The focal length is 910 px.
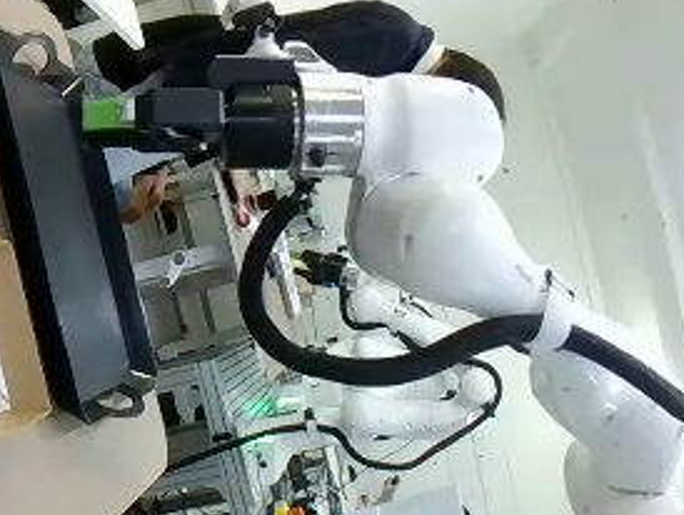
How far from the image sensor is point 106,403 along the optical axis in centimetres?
87.5

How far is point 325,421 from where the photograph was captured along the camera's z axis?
2735 mm

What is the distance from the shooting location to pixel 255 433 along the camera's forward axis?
2498 mm

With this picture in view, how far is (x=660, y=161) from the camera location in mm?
3886

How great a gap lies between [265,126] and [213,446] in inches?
74.70

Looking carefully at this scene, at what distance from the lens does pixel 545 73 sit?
5107mm

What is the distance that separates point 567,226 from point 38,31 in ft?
14.136

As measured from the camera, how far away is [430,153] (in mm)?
716

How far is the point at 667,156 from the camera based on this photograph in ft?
12.434

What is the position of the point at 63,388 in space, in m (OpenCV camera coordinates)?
(-0.248, 0.116, 0.775)

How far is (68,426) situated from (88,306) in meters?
0.163

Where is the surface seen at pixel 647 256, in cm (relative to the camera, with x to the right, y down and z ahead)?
(149.4, -3.5, 425.8)

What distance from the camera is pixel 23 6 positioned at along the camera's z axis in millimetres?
963

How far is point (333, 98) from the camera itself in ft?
2.286

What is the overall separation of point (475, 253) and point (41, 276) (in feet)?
1.244

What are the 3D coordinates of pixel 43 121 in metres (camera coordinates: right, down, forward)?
(-0.311, -0.150, 0.920)
